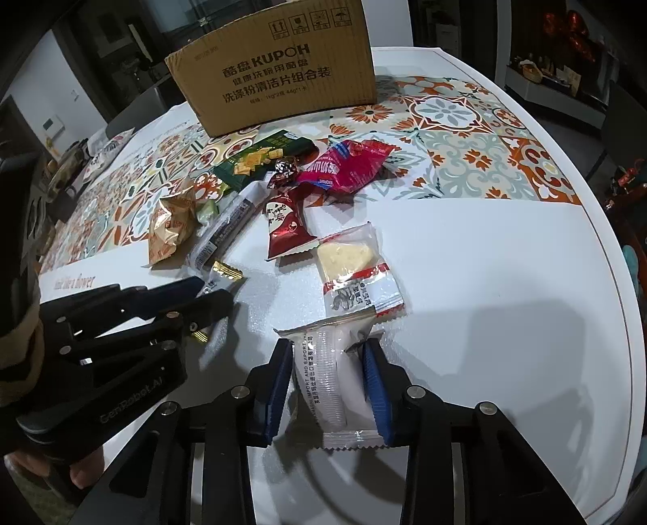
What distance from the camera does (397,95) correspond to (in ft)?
0.822

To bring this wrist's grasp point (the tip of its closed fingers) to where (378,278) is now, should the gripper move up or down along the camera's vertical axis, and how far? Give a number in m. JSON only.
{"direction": "up", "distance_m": 0.036}

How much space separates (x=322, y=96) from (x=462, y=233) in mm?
227

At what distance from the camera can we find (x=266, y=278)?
163 millimetres

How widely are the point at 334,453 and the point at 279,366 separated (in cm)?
6.2

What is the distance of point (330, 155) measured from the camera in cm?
16.0

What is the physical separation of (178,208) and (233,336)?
12.3 centimetres

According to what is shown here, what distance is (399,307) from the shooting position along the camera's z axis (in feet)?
0.416

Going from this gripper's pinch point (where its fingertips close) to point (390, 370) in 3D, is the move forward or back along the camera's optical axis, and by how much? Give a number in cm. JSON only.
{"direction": "back", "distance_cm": 3.8}

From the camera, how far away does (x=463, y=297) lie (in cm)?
13.0

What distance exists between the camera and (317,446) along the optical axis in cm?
10.3

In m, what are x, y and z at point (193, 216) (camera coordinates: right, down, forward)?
(-0.120, -0.055, 0.195)

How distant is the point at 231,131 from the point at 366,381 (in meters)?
0.340

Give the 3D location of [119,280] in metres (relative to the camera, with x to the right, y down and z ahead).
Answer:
(-0.232, 0.003, 0.208)

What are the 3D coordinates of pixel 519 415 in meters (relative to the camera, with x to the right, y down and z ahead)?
(0.106, 0.076, 0.091)

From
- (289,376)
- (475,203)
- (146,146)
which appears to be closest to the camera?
(289,376)

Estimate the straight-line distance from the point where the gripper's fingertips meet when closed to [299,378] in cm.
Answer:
2.7

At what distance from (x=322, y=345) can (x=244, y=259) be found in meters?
0.099

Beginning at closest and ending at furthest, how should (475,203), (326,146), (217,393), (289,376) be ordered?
(289,376)
(217,393)
(475,203)
(326,146)

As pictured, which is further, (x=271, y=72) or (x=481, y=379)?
(x=271, y=72)

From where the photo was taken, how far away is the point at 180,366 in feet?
0.272

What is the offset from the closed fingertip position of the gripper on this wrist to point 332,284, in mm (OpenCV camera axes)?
(2, -33, 11)

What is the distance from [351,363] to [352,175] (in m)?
0.130

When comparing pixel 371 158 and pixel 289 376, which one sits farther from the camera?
pixel 371 158

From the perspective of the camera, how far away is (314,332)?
0.378ft

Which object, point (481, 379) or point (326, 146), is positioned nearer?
point (481, 379)

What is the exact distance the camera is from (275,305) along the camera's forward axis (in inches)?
6.03
